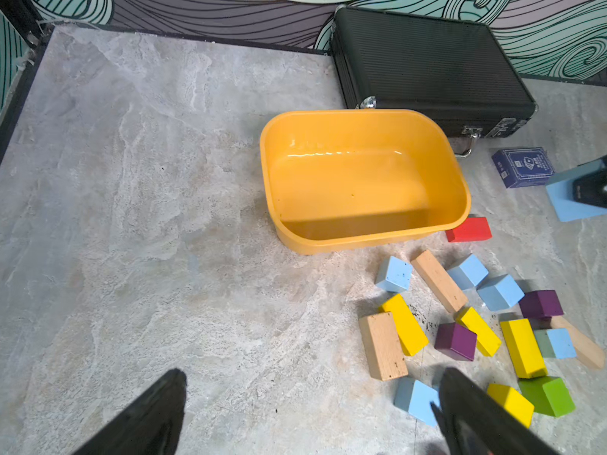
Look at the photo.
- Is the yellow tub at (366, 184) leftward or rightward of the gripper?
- Right.
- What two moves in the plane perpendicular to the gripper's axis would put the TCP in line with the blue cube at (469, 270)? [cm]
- 19.3 centimeters right and 9.4 centimeters down.
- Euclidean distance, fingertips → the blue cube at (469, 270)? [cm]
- 29.1 centimeters.
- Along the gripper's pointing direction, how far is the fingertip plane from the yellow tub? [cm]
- 29.1 centimeters.
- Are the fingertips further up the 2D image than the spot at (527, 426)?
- Yes.
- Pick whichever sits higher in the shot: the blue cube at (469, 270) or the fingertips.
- The blue cube at (469, 270).
